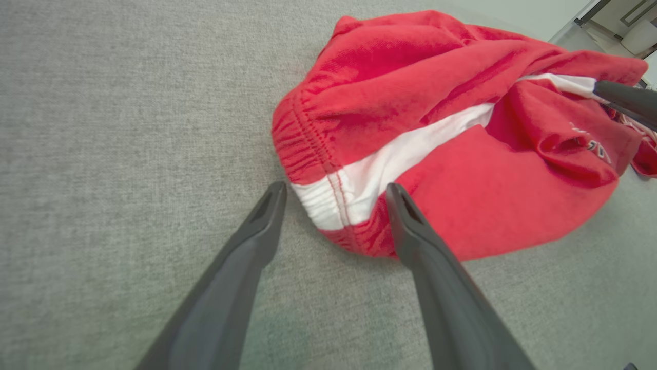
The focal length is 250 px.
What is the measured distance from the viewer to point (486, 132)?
0.169m

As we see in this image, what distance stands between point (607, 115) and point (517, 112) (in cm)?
7.6

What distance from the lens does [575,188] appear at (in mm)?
130

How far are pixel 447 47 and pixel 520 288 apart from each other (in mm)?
145

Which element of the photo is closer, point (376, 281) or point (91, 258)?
point (91, 258)

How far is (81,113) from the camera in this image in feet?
0.335

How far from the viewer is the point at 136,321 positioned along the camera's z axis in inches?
3.14

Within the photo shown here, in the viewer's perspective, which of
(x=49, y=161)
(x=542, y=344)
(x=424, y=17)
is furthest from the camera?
(x=424, y=17)

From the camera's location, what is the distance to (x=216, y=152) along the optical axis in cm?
11.4

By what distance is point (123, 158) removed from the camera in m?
0.100

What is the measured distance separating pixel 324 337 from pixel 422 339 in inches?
1.84

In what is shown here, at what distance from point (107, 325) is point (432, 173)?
136 mm

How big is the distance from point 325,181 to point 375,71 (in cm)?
6.3

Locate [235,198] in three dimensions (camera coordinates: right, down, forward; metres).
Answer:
(-0.040, 0.009, 0.108)

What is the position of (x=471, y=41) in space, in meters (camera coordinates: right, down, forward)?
(0.107, -0.101, 0.184)

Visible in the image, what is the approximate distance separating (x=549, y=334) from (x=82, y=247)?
229 millimetres

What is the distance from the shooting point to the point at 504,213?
0.365ft

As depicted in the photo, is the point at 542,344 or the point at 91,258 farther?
the point at 542,344

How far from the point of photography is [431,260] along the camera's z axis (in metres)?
0.071

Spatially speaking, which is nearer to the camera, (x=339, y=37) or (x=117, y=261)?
(x=117, y=261)

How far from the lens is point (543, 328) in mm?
137

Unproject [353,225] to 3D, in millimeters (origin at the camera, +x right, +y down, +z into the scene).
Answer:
(10, 18, 94)

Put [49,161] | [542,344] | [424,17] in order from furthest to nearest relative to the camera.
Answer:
1. [424,17]
2. [542,344]
3. [49,161]
